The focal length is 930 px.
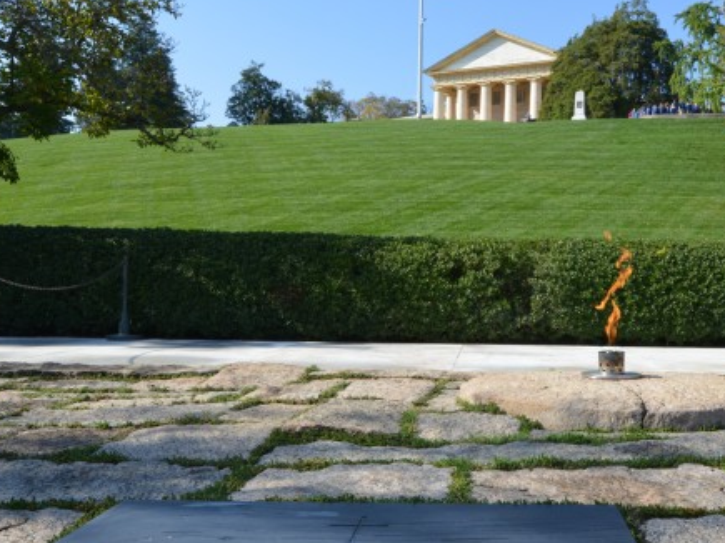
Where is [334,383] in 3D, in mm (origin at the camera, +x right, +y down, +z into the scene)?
(-238, 949, 7815)

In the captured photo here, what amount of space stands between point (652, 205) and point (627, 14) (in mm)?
48868

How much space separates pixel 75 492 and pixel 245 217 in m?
22.6

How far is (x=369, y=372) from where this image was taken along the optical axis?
8.49 meters

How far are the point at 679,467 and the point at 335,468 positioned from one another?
5.57ft

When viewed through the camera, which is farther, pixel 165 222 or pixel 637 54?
pixel 637 54

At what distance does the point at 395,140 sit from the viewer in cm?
4131

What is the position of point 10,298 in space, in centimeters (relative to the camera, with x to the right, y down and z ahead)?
(-494, 39, 1308)

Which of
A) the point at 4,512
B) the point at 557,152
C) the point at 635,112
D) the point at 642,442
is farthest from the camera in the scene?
the point at 635,112

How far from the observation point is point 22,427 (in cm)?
583

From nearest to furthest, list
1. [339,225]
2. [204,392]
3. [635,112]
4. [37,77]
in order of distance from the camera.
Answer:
[204,392], [37,77], [339,225], [635,112]

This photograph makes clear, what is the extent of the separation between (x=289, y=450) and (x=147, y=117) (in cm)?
1173

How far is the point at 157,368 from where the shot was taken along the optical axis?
8.78 m

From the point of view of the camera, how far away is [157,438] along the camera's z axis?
17.6 feet

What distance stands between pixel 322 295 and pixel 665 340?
474cm

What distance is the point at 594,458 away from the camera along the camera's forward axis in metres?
4.77

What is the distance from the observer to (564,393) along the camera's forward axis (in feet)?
20.2

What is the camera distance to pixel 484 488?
4.09 metres

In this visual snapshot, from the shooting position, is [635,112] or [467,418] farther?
[635,112]

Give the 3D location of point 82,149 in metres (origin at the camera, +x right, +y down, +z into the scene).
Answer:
(-13.04, -5.70, 43.32)

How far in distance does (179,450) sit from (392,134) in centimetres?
3969

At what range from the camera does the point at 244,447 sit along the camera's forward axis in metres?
5.13

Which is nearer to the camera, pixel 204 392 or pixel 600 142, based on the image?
pixel 204 392
